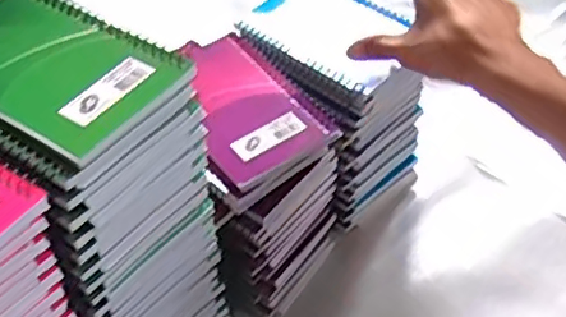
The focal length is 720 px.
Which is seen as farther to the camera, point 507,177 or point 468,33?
point 507,177

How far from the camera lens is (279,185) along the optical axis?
487mm

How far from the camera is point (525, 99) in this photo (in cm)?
37.8

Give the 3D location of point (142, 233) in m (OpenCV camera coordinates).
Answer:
(-0.077, 0.041, 0.388)

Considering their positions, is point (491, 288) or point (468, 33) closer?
point (468, 33)

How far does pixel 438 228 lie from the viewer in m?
0.63

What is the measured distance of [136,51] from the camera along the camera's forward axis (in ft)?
1.24

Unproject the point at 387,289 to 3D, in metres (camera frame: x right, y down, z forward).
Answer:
(0.086, 0.107, 0.584)

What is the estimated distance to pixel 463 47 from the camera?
0.40m

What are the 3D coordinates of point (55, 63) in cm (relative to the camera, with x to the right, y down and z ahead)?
(-11.8, -4.9, 37.3)

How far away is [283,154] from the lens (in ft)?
1.58

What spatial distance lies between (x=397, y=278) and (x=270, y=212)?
0.15 metres

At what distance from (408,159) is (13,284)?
410mm

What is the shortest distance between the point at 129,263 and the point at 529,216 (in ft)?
1.24

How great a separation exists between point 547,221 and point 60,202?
43.8cm

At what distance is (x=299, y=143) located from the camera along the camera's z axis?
487 mm

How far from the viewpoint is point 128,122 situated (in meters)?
0.35

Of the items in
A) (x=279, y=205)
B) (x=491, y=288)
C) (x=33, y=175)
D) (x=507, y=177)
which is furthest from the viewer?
(x=507, y=177)

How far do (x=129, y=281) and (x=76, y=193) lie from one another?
0.08 metres

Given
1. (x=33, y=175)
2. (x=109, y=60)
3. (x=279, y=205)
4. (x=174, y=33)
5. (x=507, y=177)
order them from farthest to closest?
1. (x=174, y=33)
2. (x=507, y=177)
3. (x=279, y=205)
4. (x=109, y=60)
5. (x=33, y=175)

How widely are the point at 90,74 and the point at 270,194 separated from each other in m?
0.16

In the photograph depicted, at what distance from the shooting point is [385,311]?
570mm

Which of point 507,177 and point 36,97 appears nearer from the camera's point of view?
point 36,97
